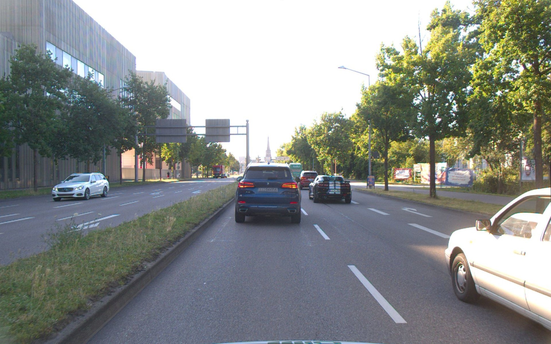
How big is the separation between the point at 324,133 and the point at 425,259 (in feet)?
182

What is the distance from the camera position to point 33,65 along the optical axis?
3418 centimetres

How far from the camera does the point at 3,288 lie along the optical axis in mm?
4828

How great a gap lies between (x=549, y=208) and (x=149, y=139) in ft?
210

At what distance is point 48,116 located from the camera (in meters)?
35.3

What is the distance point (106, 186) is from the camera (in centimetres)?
2954

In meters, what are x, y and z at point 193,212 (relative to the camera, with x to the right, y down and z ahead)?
(-2.61, 1.25, 13.98)

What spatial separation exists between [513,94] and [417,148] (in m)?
51.5

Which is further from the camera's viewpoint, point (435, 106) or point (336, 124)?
point (336, 124)

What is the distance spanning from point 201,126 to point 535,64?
164 feet

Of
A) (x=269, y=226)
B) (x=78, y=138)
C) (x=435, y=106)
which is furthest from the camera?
(x=78, y=138)

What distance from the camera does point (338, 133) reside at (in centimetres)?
6238

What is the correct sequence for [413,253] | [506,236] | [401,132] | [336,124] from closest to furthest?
[506,236], [413,253], [401,132], [336,124]

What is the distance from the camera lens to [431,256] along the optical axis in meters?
8.71

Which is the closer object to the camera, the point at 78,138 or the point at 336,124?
the point at 78,138

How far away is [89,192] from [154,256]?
21756 millimetres

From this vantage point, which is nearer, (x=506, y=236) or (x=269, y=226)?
(x=506, y=236)

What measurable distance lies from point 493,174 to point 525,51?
25497 millimetres

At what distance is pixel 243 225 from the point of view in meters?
13.3

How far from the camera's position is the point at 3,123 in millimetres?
30807

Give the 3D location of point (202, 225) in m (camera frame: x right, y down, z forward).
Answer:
(-1.96, 1.36, 11.66)

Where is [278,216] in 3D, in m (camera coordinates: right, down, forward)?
(-0.03, 1.27, 13.05)

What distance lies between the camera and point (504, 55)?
14.2 meters
